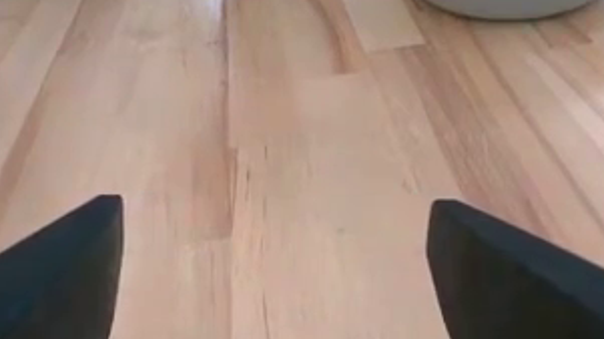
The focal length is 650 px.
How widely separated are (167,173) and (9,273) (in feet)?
0.943

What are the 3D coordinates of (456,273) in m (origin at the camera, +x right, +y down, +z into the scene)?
(0.022, 0.015, 0.101)

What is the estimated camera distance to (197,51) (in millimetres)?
471

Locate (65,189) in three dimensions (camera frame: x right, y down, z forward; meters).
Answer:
(-0.132, 0.011, 0.353)

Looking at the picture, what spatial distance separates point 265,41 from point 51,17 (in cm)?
22.0

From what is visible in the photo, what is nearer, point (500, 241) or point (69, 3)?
point (500, 241)

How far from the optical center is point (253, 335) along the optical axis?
10.55 inches

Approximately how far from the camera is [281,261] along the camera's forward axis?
29.9 centimetres

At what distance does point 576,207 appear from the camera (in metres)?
0.312

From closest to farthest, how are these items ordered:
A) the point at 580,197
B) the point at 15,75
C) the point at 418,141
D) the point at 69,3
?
the point at 580,197
the point at 418,141
the point at 15,75
the point at 69,3

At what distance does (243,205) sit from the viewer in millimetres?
330

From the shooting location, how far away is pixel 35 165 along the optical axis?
0.375 m

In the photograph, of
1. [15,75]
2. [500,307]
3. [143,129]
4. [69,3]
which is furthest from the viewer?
[69,3]

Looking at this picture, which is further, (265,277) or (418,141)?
(418,141)

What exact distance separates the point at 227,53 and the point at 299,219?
18.7 centimetres

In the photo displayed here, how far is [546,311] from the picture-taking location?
8.0 cm

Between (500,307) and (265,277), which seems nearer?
(500,307)

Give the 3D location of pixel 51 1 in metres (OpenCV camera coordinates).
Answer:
(-0.239, -0.160, 0.587)

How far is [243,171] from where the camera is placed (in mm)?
353

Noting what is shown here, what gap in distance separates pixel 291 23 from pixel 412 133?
16.9 centimetres

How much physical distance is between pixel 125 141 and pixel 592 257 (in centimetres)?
25.2

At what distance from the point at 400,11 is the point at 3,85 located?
301mm

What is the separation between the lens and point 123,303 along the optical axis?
0.286m
